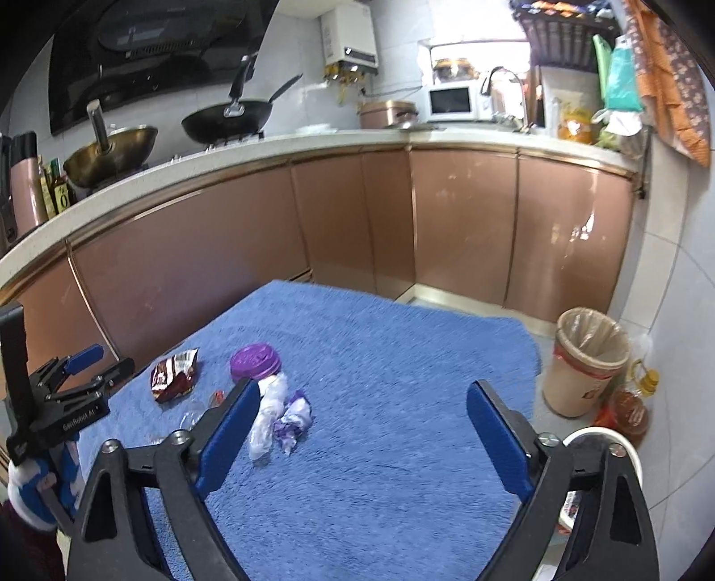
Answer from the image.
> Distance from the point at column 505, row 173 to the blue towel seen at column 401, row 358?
Around 83.1 cm, point to point.
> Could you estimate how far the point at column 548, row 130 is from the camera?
About 95.3 cm from the camera.
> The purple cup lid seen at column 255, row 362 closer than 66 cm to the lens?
Yes.
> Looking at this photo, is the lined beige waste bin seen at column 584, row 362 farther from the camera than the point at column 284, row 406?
Yes.
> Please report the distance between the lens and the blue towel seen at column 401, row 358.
That's 38.6 cm.
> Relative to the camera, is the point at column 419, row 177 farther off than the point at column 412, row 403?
Yes.
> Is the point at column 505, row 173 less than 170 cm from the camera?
Yes.
